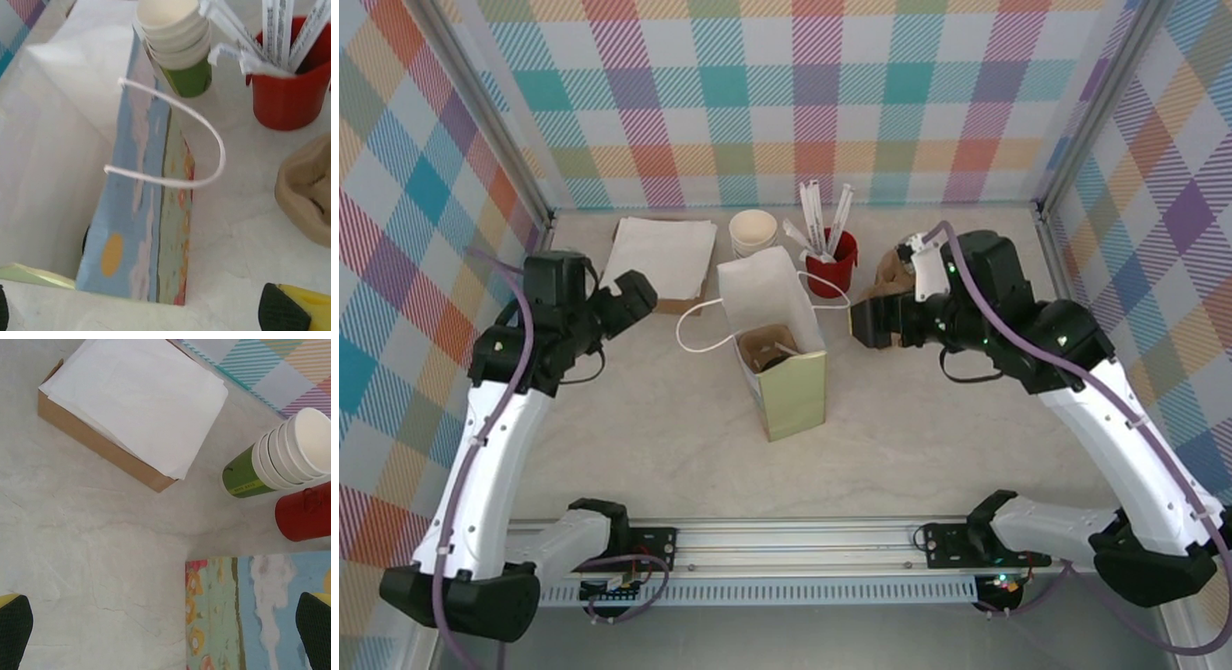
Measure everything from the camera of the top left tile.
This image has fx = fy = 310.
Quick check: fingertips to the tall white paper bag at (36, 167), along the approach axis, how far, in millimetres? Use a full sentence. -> Counting only the direction the gripper points, the tall white paper bag at (36, 167) is ahead of the jaw tips by 226 millimetres.
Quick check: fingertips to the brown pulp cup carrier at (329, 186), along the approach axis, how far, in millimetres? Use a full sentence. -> Counting only the direction the gripper points, the brown pulp cup carrier at (329, 186) is ahead of the jaw tips by 250 millimetres.
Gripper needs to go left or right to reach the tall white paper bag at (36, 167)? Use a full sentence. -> The lateral correction needed for the tall white paper bag at (36, 167) is to the left.
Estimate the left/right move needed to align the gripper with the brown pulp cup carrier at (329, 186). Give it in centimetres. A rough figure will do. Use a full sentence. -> Measured sideways from the fingers, the position of the brown pulp cup carrier at (329, 186) is 23 centimetres right.
